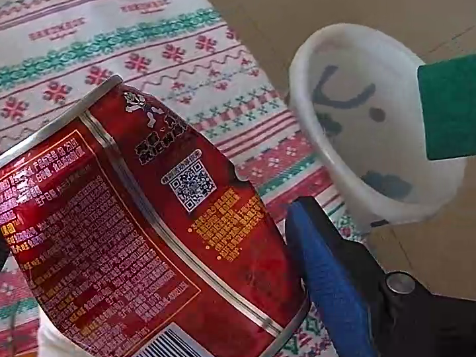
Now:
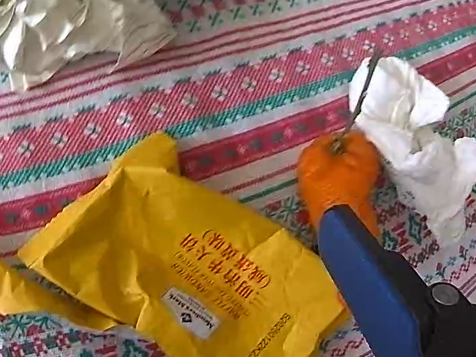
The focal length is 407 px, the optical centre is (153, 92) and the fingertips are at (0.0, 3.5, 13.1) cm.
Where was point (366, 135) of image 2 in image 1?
out of view
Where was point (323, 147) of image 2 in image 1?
out of view
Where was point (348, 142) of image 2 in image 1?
out of view
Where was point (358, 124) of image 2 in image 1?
[38, 352]
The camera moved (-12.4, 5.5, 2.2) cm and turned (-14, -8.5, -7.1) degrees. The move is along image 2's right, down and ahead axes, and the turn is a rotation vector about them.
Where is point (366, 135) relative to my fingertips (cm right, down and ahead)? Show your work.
Match in image 1: out of view, so can't triangulate
Depth by eye ≈ 15.1 cm
Right of the camera ≈ 8.8 cm
Down from the camera ≈ 1.8 cm
Offset = (right, down, depth) - fingertips = (8.8, 1.8, 15.1) - (0.0, 3.5, 13.1) = (8.8, -1.7, 2.0) cm
Between the fingers? no
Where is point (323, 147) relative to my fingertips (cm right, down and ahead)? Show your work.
Match in image 1: out of view, so can't triangulate
Depth by eye ≈ 15.6 cm
Right of the camera ≈ 7.0 cm
Down from the camera ≈ 2.3 cm
Offset = (right, down, depth) - fingertips = (7.0, 2.3, 15.6) - (0.0, 3.5, 13.1) = (7.0, -1.2, 2.5) cm
Between the fingers? no
